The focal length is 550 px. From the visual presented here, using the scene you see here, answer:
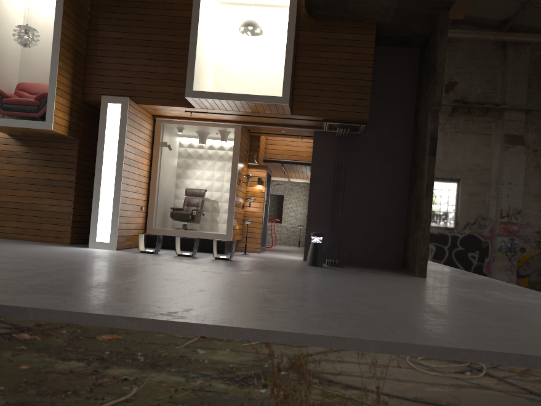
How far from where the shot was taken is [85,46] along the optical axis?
11.7 metres

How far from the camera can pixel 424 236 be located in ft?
34.1

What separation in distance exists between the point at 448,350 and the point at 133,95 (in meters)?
9.41

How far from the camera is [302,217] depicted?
22.0m

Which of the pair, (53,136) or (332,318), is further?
(53,136)

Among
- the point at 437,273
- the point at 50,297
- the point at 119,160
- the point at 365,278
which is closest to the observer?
the point at 50,297

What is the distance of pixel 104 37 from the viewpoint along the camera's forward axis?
461 inches

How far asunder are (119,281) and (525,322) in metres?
4.29

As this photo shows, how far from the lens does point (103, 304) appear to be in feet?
14.8

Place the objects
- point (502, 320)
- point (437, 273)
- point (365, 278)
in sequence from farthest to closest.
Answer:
point (437, 273) → point (365, 278) → point (502, 320)

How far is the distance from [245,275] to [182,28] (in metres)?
6.15

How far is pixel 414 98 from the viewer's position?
12.5 meters

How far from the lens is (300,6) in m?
11.4

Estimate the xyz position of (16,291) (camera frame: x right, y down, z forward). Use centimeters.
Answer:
(-221, 78, 479)

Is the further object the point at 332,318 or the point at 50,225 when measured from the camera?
the point at 50,225

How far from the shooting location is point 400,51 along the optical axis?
41.3 feet

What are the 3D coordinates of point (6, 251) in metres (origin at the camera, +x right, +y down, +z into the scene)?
(-4.17, 0.77, 8.69)

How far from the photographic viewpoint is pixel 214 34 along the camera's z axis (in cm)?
1210

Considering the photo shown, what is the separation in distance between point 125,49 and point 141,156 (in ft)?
7.44

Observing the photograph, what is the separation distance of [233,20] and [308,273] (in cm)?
632

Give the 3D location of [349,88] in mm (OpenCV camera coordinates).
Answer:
(1618, -2346, 11238)

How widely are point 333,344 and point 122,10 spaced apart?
9978mm
